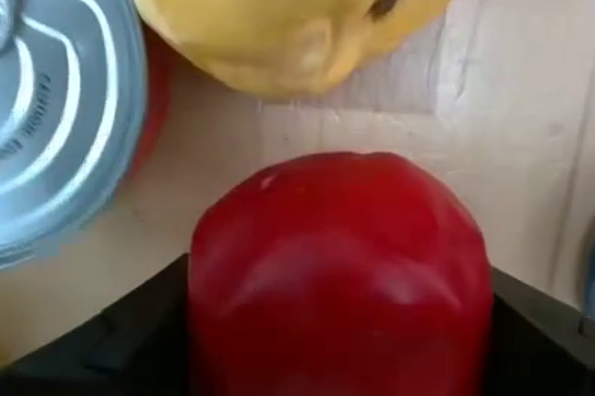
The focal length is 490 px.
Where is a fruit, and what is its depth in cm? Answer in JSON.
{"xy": [339, 289], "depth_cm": 7.0}
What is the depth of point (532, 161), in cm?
13.7
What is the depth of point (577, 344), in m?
0.067
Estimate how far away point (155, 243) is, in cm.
13.9
